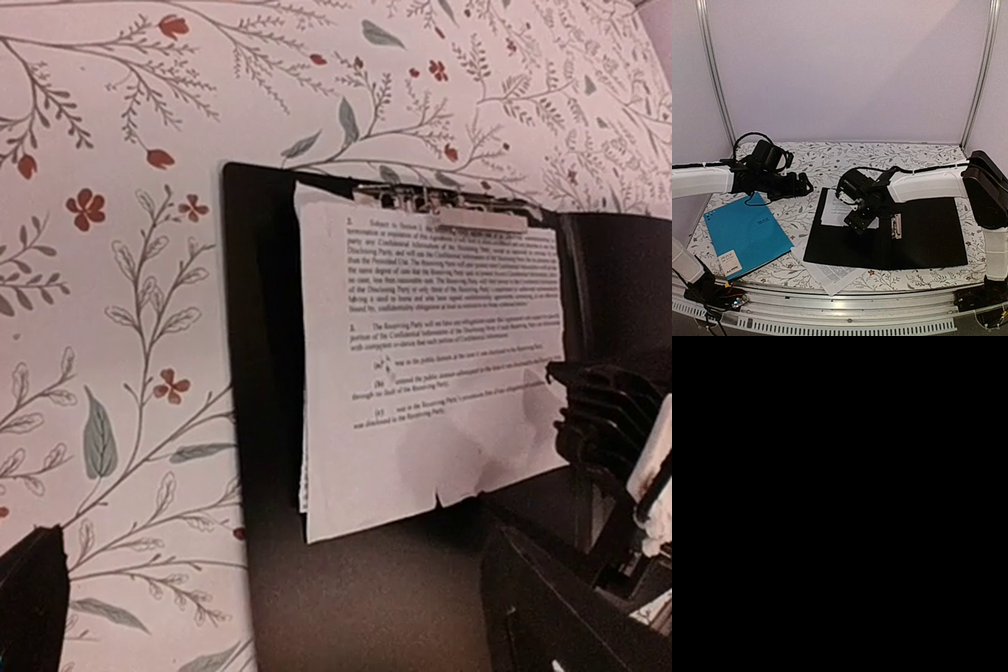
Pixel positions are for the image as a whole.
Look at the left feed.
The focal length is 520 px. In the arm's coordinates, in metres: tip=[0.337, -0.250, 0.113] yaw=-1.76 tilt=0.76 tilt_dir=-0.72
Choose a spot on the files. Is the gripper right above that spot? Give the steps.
Files: at (431, 352)
Going straight down, the gripper lands at: (155, 479)
Gap right in the image ≈ 0.132 m
Gap up in the image ≈ 0.054 m
Image right, in the arm's axes = (cos(yaw), sin(yaw)) = (cos(-1.76), sin(-1.76)) = (-0.188, -0.982)
Image up, in the arm's axes = (-sin(yaw), cos(yaw)) = (0.982, -0.188)
Move = gap right × image right + gap up × image up = 0.132 × (-0.188, -0.982) + 0.054 × (0.982, -0.188) = (0.028, -0.140) m
Target = tip + move = (0.337, -0.250) + (0.028, -0.140) = (0.365, -0.390) m
Distance to move = √(0.028² + (-0.140)²) = 0.143 m
Lined up (within 0.02 m)? 0.143 ≥ 0.02, so no
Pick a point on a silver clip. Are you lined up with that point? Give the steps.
Silver clip: at (447, 211)
Going straight down, the gripper lands at: (155, 479)
Gap right in the image ≈ 0.147 m
Gap up in the image ≈ 0.129 m
Image right, in the arm's axes = (cos(yaw), sin(yaw)) = (cos(-1.76), sin(-1.76)) = (-0.188, -0.982)
Image up, in the arm's axes = (-sin(yaw), cos(yaw)) = (0.982, -0.188)
Move = gap right × image right + gap up × image up = 0.147 × (-0.188, -0.982) + 0.129 × (0.982, -0.188) = (0.099, -0.169) m
Target = tip + move = (0.337, -0.250) + (0.099, -0.169) = (0.436, -0.419) m
Distance to move = √(0.099² + (-0.169)²) = 0.196 m
Lined up (within 0.02 m)? 0.196 ≥ 0.02, so no
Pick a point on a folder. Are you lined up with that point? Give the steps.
Folder: at (401, 598)
Going straight down, the gripper lands at: (155, 479)
Gap right in the image ≈ 0.119 m
Gap up in the image ≈ -0.071 m
Image right, in the arm's axes = (cos(yaw), sin(yaw)) = (cos(-1.76), sin(-1.76)) = (-0.188, -0.982)
Image up, in the arm's axes = (-sin(yaw), cos(yaw)) = (0.982, -0.188)
Move = gap right × image right + gap up × image up = 0.119 × (-0.188, -0.982) + (-0.071) × (0.982, -0.188) = (-0.092, -0.104) m
Target = tip + move = (0.337, -0.250) + (-0.092, -0.104) = (0.245, -0.354) m
Distance to move = √((-0.092)² + (-0.104)²) = 0.139 m
Lined up (within 0.02 m)? 0.139 ≥ 0.02, so no
